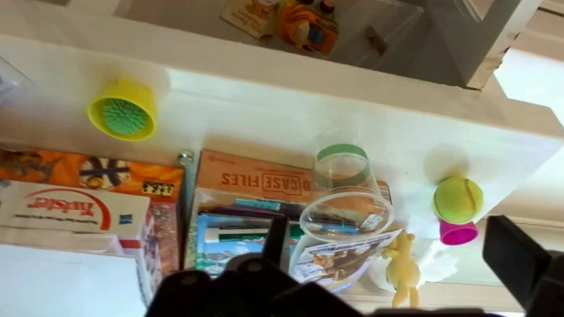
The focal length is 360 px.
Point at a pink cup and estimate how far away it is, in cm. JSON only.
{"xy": [456, 234], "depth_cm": 56.4}
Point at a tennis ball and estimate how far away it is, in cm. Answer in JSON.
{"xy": [458, 197], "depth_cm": 46.2}
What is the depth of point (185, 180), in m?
0.45
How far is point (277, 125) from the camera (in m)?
0.40
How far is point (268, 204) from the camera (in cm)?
43.0
